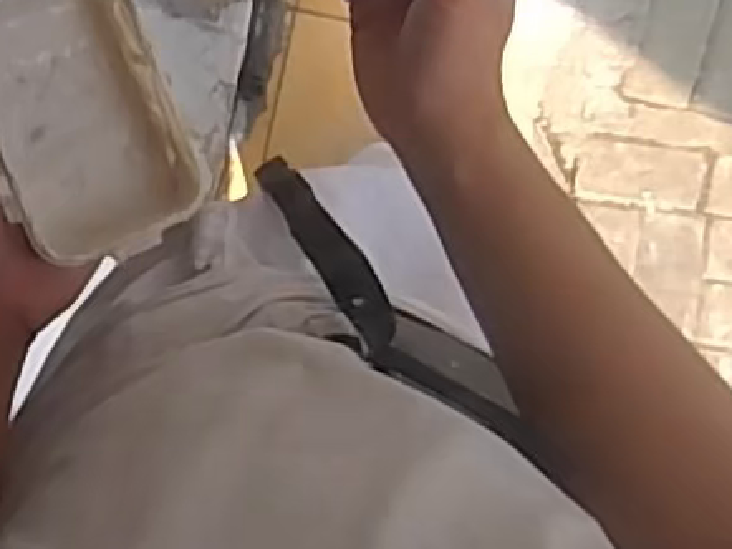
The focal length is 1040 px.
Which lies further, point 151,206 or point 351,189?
point 351,189

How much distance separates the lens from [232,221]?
0.667m

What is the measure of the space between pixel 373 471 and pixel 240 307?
0.592 feet

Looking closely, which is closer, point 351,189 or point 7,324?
point 7,324

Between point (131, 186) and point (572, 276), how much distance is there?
0.231 meters

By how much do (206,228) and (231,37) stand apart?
725 mm

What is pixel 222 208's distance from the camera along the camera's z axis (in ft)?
2.177

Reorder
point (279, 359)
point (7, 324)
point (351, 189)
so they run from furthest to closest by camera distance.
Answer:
1. point (351, 189)
2. point (7, 324)
3. point (279, 359)

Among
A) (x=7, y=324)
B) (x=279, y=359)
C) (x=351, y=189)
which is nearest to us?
(x=279, y=359)

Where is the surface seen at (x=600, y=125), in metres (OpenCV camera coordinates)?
(0.378, -0.248, 1.768)

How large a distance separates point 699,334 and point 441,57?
4.867 feet

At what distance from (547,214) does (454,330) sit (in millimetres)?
123

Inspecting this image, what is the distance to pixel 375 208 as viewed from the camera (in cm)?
68.2

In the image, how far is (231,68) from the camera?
1315mm

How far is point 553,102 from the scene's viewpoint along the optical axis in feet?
5.788

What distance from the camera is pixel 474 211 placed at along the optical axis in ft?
1.581

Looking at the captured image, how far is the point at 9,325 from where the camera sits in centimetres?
51.1

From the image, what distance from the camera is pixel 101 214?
0.549 metres

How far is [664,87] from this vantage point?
1.761m

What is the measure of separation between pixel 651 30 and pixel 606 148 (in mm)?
205

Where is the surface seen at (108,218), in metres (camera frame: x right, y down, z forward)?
(-0.139, -0.030, 0.550)

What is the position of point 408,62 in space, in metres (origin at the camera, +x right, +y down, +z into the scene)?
(0.019, -0.097, 0.474)
